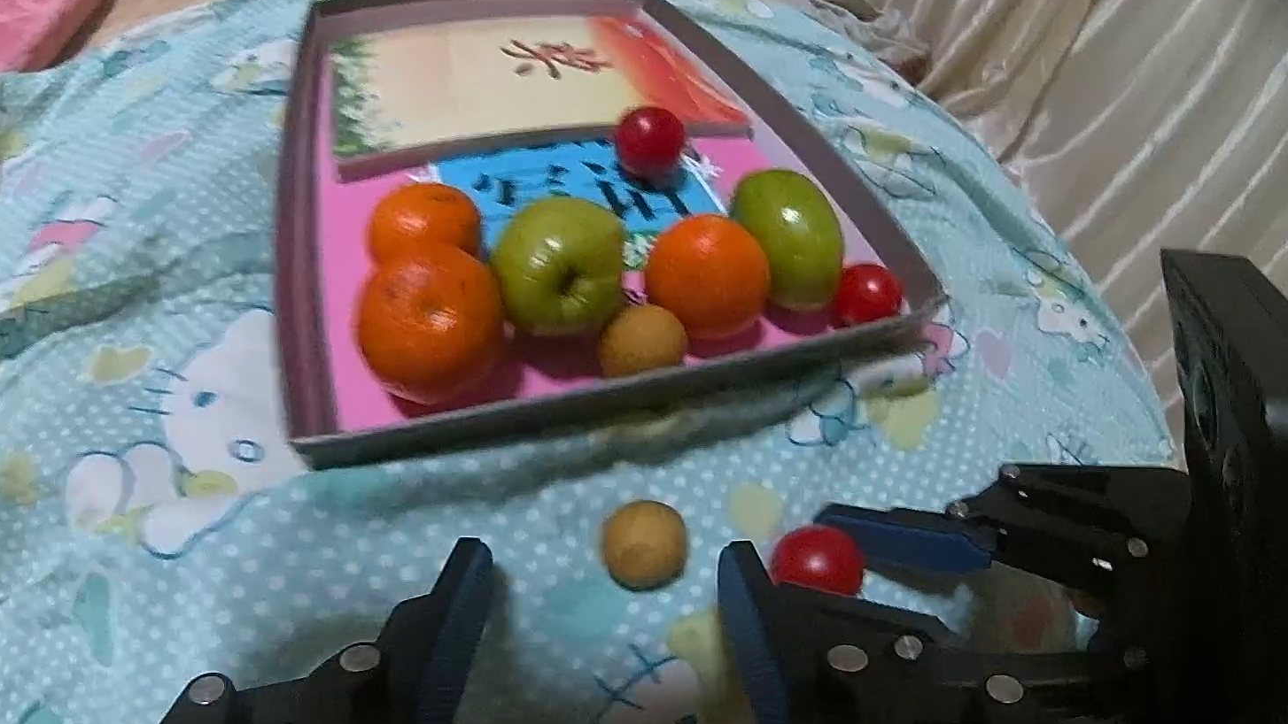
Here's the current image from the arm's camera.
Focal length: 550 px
larger camera distance the shallow grey tray at (x=302, y=248) or the small tan round fruit at (x=643, y=558) = shallow grey tray
the small tan round fruit at (x=643, y=558) width across (centimetres) = 2.4
